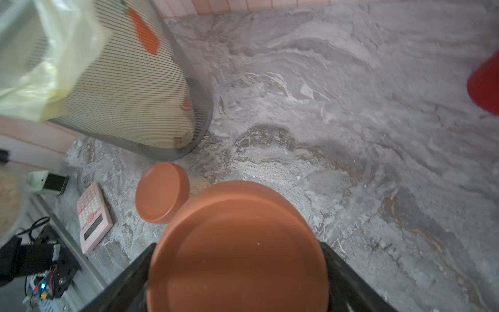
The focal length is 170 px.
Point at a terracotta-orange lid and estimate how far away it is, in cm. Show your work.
Position in the image: (237, 259)
Endpoints: (156, 246), (320, 246)
Size in the image = 320 - 156 = 164 px
True size: about 7.3 cm
Distance from the camera = focal length * true size / size in the image = 170 * 7.3 / 164 = 7.6 cm
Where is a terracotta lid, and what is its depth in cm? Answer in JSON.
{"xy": [161, 191], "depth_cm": 24.9}
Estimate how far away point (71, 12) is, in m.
0.143
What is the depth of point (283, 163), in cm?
31.2
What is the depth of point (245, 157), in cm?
34.3
